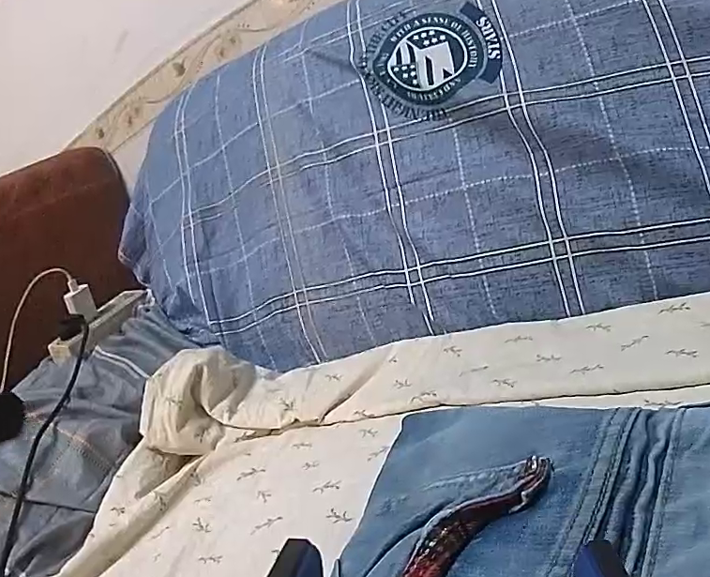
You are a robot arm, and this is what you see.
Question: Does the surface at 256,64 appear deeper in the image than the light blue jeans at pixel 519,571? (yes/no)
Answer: Yes.

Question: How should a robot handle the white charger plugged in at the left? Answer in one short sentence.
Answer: Grip it by its plastic body rather than pulling on the cable.

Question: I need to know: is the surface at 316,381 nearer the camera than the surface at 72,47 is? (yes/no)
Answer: Yes.

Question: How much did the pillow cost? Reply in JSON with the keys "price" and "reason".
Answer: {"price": null, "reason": "The photo doesn't show what the pillow cost, so I can't tell."}

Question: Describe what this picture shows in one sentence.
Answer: A gripper is above a bed with a blue plaid pillow, a cream patterned cover and a piece of blue denim clothing, with a power strip and cables off to the left.

